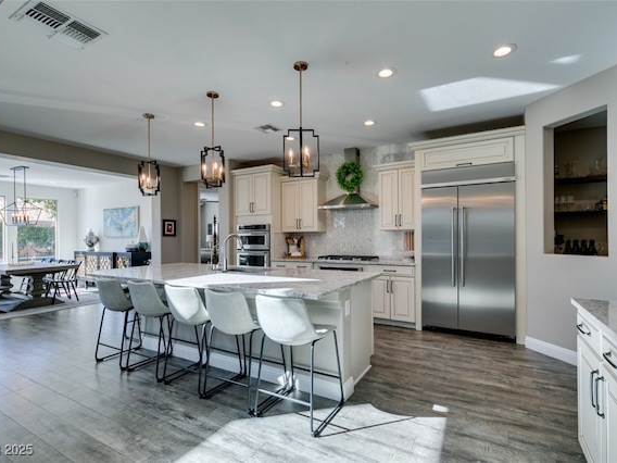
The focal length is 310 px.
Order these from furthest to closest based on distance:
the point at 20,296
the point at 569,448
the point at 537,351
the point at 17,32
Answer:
the point at 20,296, the point at 537,351, the point at 17,32, the point at 569,448

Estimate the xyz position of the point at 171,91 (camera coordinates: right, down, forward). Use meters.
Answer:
(-1.44, -1.46, 3.35)

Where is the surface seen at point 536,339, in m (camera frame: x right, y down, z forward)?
(2.60, 1.23, 3.50)

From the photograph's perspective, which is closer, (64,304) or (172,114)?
(172,114)

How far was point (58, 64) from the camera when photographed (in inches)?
112

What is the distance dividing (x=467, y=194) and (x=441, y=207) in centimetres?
36

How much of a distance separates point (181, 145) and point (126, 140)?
0.81 meters

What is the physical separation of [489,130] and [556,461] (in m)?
3.51

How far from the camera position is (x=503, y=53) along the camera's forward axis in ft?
8.51

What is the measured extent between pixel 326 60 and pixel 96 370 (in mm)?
3681

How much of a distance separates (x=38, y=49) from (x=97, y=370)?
2909mm

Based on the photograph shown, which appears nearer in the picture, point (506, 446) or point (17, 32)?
point (506, 446)

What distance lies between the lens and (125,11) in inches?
85.0

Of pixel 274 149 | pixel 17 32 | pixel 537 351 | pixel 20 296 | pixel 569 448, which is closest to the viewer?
pixel 569 448

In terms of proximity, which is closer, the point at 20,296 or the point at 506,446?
the point at 506,446

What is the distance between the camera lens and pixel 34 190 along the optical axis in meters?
9.17

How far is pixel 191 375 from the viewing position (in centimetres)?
305

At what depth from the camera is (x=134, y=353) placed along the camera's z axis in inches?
143

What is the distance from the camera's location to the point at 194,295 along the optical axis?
8.75 feet

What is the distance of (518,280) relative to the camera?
3.74 m

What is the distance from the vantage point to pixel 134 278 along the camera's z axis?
10.4ft

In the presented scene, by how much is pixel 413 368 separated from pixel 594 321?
1.87m

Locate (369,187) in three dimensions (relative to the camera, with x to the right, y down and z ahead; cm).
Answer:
(108, -77, 546)
